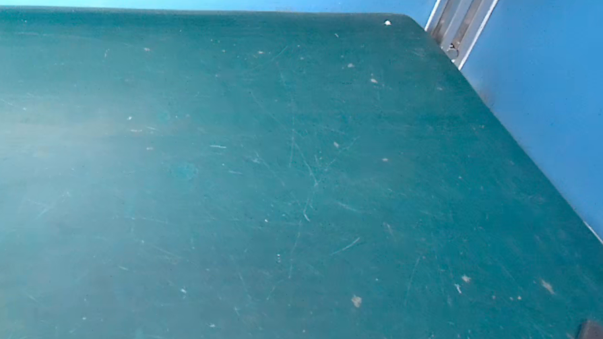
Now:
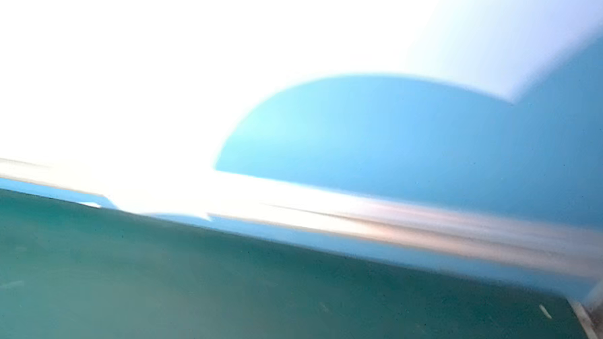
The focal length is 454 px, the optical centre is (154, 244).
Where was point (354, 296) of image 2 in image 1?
[190, 39]
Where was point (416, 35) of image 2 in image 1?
out of view
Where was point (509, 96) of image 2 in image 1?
out of view
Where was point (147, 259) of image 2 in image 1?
out of view
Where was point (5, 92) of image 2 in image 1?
out of view
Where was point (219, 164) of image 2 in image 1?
out of view
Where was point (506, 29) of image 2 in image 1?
out of view
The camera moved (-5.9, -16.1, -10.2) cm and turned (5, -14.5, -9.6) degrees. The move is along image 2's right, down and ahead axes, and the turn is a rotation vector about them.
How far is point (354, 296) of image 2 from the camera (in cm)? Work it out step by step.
Same point in image 1: (190, 39)
Lens distortion: small, but non-square pixels can throw off triangulation
Depth ~ 46.8 cm
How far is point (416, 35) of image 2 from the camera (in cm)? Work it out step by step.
Same point in image 1: out of view, so can't triangulate
Depth ~ 35.4 cm
